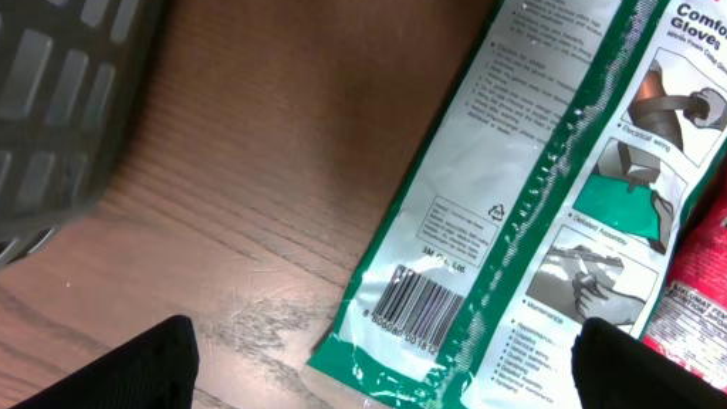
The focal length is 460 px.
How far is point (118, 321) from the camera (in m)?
0.230
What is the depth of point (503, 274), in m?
0.220
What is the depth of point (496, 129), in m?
0.222
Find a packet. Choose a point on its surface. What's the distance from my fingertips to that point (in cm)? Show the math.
Where the fingertips would meet: at (377, 343), depth ≈ 9.5 cm
Packet: at (560, 172), depth ≈ 21.9 cm
Forward = object depth - fingertip depth = 21.9 - 9.5 = 12.4 cm
Right of the fingertips ≈ 8.6 cm
Down from the fingertips ≈ -3.7 cm
Distance = √(forward² + right² + down²) = √(12.4² + 8.6² + (-3.7)²) = 15.5 cm
